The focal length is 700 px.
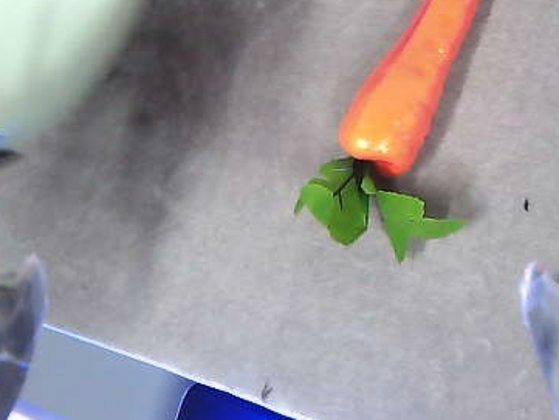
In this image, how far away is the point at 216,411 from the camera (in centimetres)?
105.1

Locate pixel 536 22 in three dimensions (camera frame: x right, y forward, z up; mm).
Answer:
(132, 351, 96)

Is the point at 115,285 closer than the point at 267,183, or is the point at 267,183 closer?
the point at 267,183

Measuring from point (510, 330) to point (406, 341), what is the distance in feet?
0.163

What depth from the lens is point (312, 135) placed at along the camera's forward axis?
1.276 ft

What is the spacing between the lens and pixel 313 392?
366 mm

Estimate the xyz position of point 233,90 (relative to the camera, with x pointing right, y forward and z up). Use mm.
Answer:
(-28, 412, 71)

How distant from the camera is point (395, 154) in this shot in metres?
0.337

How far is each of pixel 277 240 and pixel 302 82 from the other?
92 mm

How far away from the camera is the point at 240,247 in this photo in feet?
1.296

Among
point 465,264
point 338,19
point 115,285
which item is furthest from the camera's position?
point 115,285

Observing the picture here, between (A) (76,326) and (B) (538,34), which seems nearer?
(B) (538,34)

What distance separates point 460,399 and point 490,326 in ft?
0.121

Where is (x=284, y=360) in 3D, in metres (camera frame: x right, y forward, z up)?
(0.003, 0.375, -0.078)

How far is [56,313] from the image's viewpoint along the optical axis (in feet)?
1.427

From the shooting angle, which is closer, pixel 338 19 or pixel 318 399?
pixel 318 399

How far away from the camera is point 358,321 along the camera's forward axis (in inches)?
14.28

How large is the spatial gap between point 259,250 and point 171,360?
0.259 feet

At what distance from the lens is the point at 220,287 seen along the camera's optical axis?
0.396 meters

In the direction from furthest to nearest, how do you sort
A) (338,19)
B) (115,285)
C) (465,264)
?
(115,285), (338,19), (465,264)

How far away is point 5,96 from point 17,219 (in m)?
0.102

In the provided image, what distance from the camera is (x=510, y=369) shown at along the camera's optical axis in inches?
13.05

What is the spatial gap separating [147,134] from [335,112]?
0.121 metres
